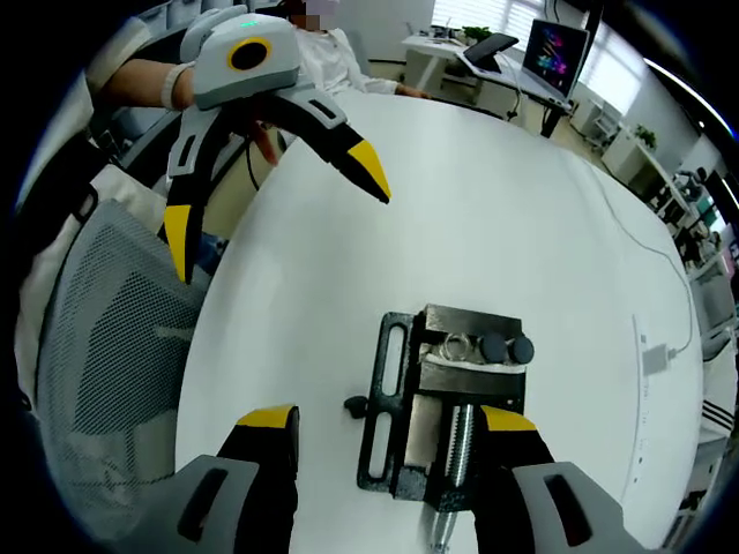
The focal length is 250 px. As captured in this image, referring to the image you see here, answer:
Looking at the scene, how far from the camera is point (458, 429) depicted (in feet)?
0.474

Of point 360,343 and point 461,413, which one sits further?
point 360,343

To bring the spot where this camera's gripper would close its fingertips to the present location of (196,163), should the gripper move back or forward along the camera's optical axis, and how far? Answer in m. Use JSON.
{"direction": "back", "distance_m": 0.019}

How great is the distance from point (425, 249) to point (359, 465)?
20.8cm

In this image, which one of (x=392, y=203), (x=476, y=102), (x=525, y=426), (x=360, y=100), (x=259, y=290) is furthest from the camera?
(x=476, y=102)

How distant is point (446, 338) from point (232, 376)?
0.183 m

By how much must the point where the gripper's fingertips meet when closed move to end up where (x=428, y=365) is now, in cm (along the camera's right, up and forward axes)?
(2.7, 1.5, 2.8)

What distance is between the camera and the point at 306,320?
0.207m

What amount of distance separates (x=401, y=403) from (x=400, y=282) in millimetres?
108

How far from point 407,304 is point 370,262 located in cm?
5.4

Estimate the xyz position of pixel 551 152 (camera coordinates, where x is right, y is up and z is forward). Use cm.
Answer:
(37.8, 31.3, 38.1)

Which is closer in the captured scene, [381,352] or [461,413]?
[461,413]

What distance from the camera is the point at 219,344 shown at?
0.191m

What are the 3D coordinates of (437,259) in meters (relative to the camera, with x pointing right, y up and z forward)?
(0.056, 0.034, 0.240)

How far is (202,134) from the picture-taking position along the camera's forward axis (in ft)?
0.342

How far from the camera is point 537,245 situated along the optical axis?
0.260 meters

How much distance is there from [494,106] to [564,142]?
1.127 meters

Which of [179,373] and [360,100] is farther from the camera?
[360,100]

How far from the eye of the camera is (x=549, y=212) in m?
0.290

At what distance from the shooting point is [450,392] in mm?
148

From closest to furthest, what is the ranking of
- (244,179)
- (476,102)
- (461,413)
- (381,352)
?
(461,413) → (381,352) → (244,179) → (476,102)

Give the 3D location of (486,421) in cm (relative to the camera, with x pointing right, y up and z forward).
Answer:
(4.4, -5.4, 8.6)

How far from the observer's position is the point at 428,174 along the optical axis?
295 millimetres

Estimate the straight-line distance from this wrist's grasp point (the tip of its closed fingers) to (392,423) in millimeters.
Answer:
63

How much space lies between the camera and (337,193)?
0.887 ft

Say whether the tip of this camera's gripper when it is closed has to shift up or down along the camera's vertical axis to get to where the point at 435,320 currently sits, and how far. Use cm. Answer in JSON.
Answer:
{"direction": "up", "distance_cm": 4.3}

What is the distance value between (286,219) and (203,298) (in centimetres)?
13.0
